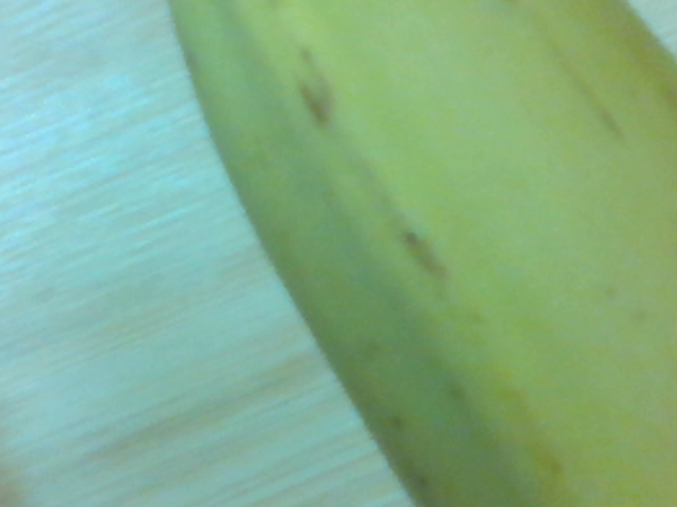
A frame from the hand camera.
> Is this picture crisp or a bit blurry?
a bit blurry
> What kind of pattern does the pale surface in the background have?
wood-like streaks
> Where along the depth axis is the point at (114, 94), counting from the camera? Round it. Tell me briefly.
Looks like 0.24 m.
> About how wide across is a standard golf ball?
A standard golf ball is about 4.3 centimetres across.
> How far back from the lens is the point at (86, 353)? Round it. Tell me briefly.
Approximately 0.24 m.
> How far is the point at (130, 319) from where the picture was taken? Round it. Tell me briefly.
The camera is 0.24 m from the point at (130, 319).
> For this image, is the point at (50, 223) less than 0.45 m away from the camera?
Yes.
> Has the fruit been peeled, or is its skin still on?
skin still on
